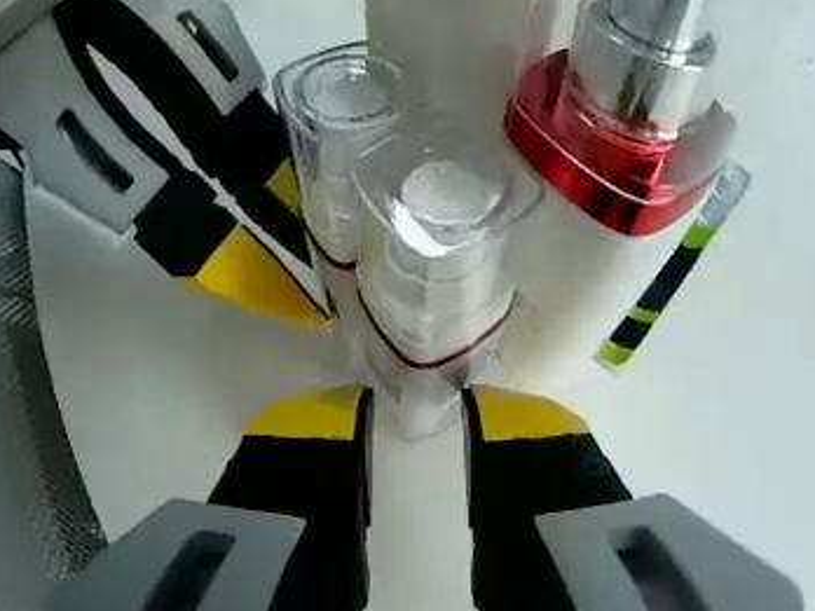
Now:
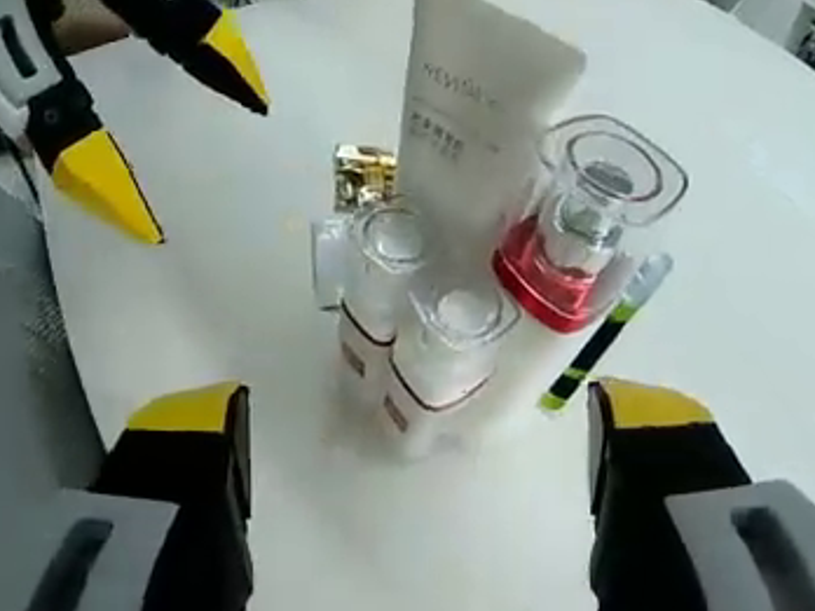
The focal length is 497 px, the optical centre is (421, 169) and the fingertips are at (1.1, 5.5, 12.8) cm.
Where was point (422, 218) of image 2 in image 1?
[394, 69]
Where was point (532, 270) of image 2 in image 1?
[572, 128]
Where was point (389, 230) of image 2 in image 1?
[334, 80]
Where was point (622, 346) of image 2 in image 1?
[697, 279]
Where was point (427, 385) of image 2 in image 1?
[407, 324]
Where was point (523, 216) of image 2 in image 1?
[547, 50]
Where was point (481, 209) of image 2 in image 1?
[478, 37]
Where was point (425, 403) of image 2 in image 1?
[408, 356]
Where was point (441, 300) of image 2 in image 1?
[409, 176]
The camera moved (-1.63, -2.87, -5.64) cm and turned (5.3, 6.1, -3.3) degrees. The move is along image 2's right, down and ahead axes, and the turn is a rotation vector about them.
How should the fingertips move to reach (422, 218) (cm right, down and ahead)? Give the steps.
Same point in image 1: (394, 69)
Lens distortion: small
Corrected for the turn = (394, 69) rotated by (-5.3, -6.1, 3.3) degrees = (346, 112)
Parallax in y = 112 - 218 = -106 px
Pixels from centre = 112 - 169 = -57 px
Depth = (focal length × move down - pixels from centre × move ahead) / parallax = (497 × (-2.87) - (-57) × (-5.64)) / (-106) = (-1426.39 - 321.48) / (-106) = -1747.87 / (-106) = 16.5 cm
Right of the camera = (x - centre x) × depth / focal length = (422 - 421) × 16.5 / 497 = 0.0 cm
Down from the camera = (y - centre y) × depth / focal length = (218 - 169) × 16.5 / 497 = 1.6 cm
From the fingertips = (right, down, depth) - fingertips = (0.0, 1.6, 16.5) - (1.1, 5.5, 12.8) = (-1.1, -3.9, 3.7) cm
Would closing now pinch that exact spot? no
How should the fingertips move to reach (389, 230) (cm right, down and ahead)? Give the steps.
Same point in image 1: (334, 80)
Lens distortion: small
Corrected for the turn = (334, 80) rotated by (-5.3, -6.1, 3.3) degrees = (284, 119)
Parallax in y = 119 - 230 = -111 px
Pixels from centre = 119 - 169 = -50 px
Depth = (focal length × move down - pixels from centre × move ahead) / parallax = (497 × (-2.87) - (-50) × (-5.64)) / (-111) = (-1426.39 - 282) / (-111) = -1708.39 / (-111) = 15.4 cm
Right of the camera = (x - centre x) × depth / focal length = (389 - 421) × 15.4 / 497 = -1.0 cm
Down from the camera = (y - centre y) × depth / focal length = (230 - 169) × 15.4 / 497 = 1.9 cm
From the fingertips = (right, down, depth) - fingertips = (-1.0, 1.9, 15.4) - (1.1, 5.5, 12.8) = (-2.1, -3.6, 2.6) cm
Would closing now pinch that exact spot? no
